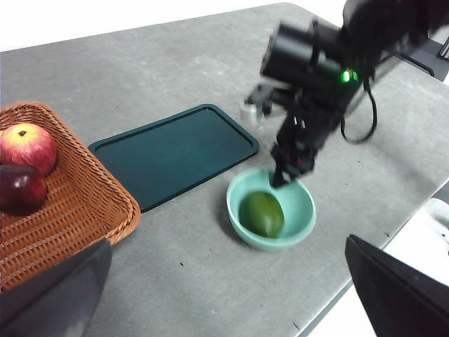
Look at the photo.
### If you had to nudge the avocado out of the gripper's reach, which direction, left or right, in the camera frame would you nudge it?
right

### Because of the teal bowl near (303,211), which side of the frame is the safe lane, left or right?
left

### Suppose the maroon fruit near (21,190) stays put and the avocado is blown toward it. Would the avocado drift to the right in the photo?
no

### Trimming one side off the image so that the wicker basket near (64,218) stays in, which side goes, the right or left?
right

